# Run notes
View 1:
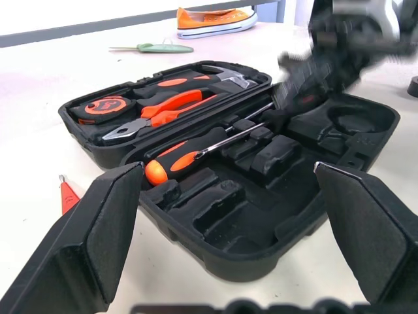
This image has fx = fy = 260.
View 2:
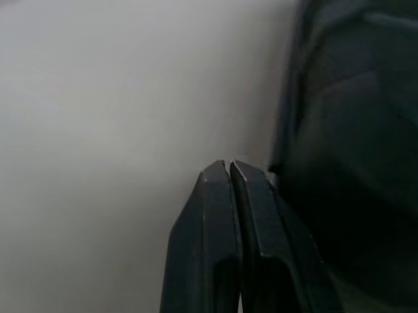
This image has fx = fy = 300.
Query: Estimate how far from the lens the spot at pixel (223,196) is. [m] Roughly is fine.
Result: 0.07 m
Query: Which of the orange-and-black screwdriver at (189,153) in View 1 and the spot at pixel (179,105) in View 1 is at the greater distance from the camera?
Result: the spot at pixel (179,105) in View 1
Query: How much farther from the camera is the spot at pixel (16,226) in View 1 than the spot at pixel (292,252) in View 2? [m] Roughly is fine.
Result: 0.11 m
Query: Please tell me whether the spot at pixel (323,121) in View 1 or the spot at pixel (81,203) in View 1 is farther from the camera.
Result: the spot at pixel (323,121) in View 1
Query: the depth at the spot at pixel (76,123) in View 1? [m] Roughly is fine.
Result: 0.26 m
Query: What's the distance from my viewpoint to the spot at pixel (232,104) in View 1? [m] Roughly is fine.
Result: 0.27 m
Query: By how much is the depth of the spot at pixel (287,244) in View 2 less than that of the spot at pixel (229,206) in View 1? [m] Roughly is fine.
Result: 0.11 m
